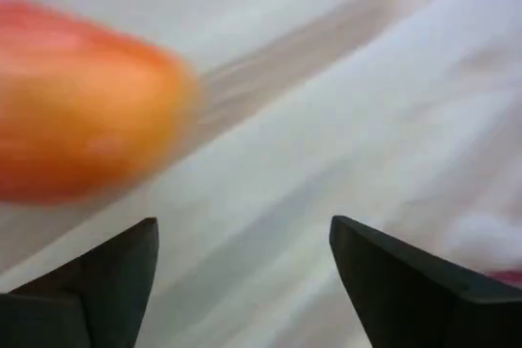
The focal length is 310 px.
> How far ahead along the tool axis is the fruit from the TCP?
Along the tool axis, the fruit sits beyond the tool tip by 0.030 metres.
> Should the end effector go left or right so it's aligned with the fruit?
The side of the gripper that the fruit is on is the left.
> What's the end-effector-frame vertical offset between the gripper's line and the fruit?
Viewed through the wrist-mounted camera, the fruit is displaced vertically from the gripper's boresight by 0.042 metres up.
